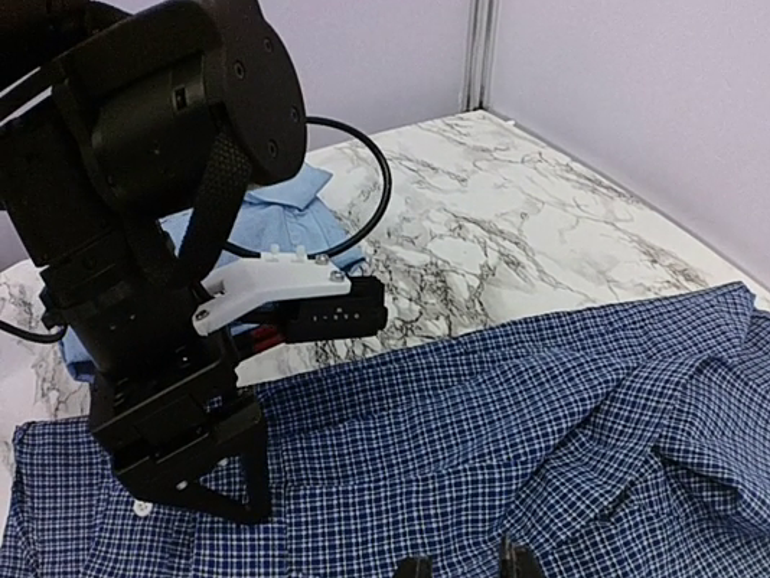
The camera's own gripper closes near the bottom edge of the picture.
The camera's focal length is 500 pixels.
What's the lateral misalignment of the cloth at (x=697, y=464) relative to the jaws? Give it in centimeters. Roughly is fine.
right 13

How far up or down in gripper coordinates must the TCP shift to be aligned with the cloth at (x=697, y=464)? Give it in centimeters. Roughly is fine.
down 9

